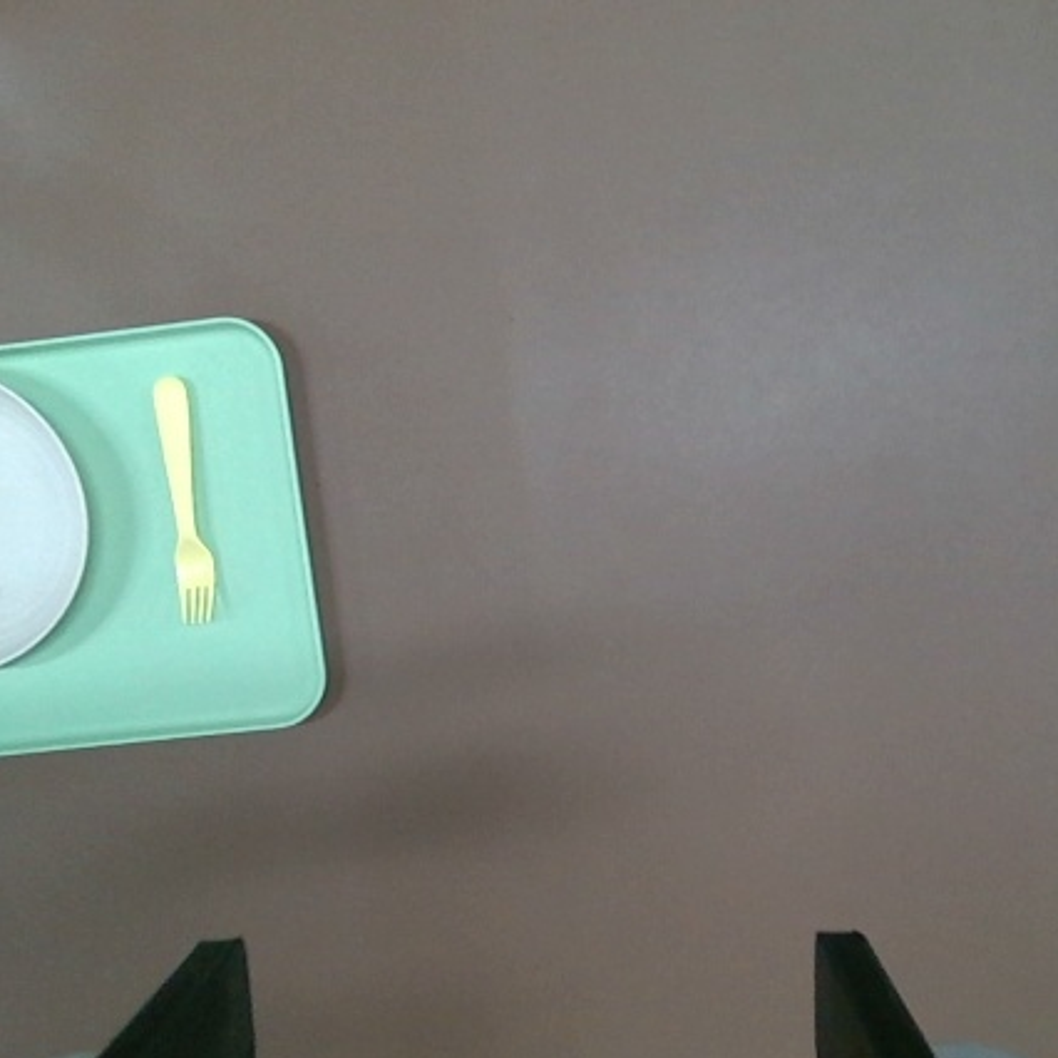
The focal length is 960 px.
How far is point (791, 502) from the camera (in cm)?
60.9
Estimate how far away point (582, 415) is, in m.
0.607
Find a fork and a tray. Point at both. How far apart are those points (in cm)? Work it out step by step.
Fork: pixel (197, 565), depth ≈ 62.5 cm
Tray: pixel (125, 671), depth ≈ 63.7 cm
Gap in the image plane ≈ 8.8 cm
Depth gap = 63.7 − 62.5 = 1.2 cm
Total distance = √(gap in the image plane² + depth gap²) = √(8.8² + 1.2²) = 8.9 cm
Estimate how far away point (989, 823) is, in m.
0.628
